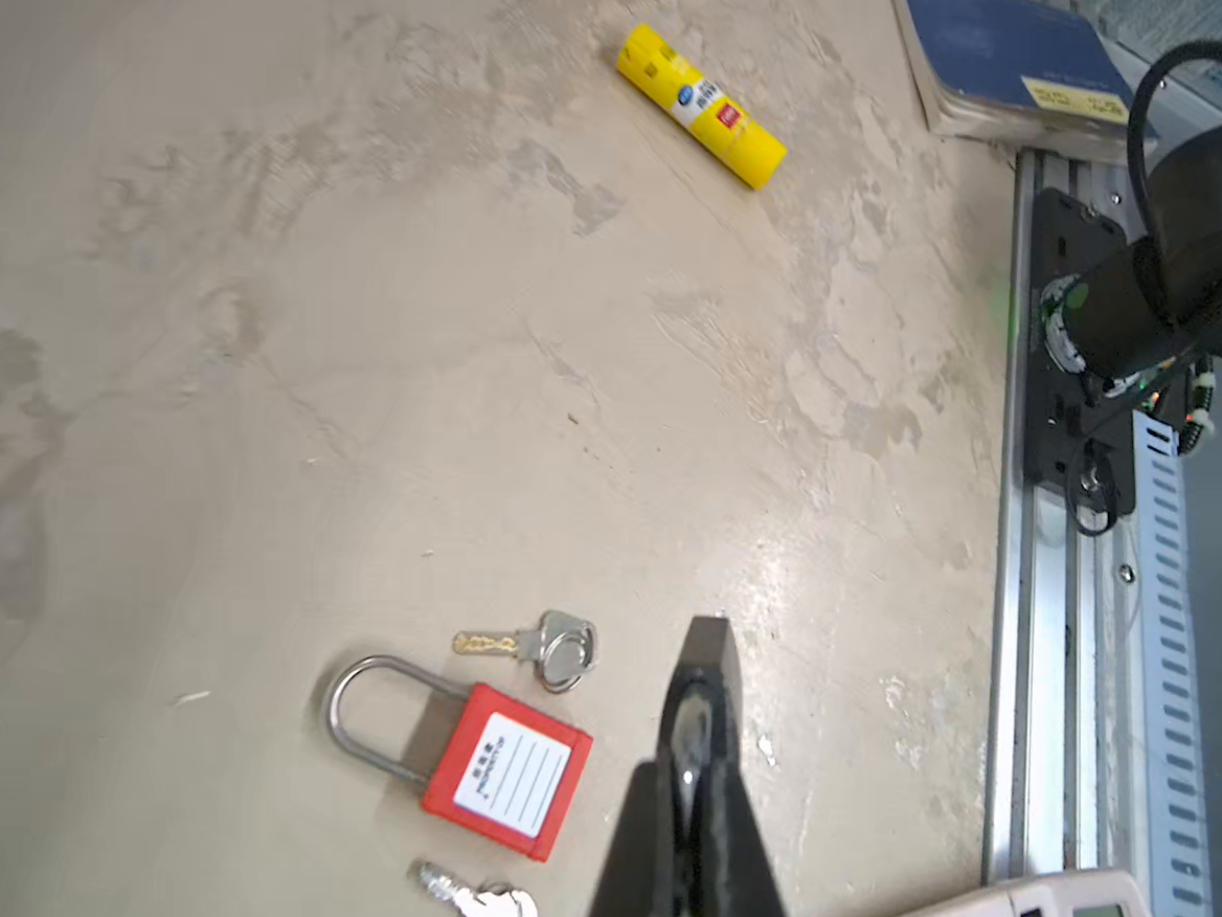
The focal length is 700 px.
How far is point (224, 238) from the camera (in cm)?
27.7
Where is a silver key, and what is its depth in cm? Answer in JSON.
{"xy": [500, 914], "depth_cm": 23.6}
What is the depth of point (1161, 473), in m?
0.42
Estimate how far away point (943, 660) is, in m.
0.33
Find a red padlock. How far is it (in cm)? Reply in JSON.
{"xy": [500, 783], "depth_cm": 23.2}
